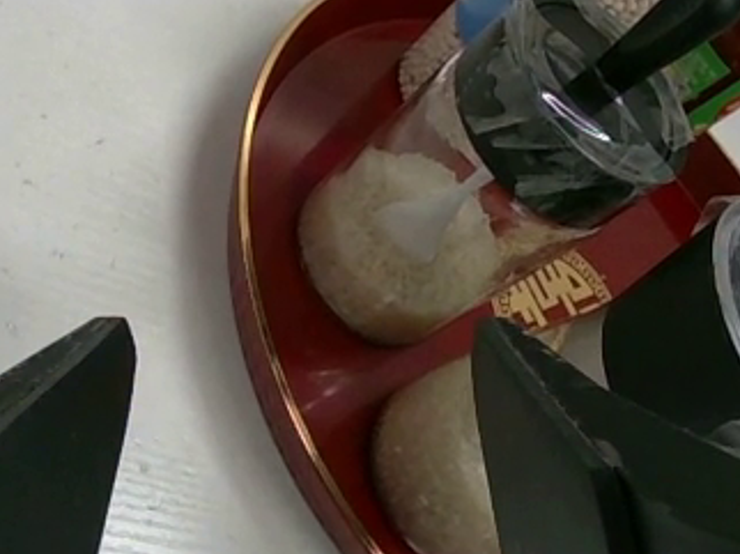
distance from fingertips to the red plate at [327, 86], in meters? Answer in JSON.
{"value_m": 0.203}
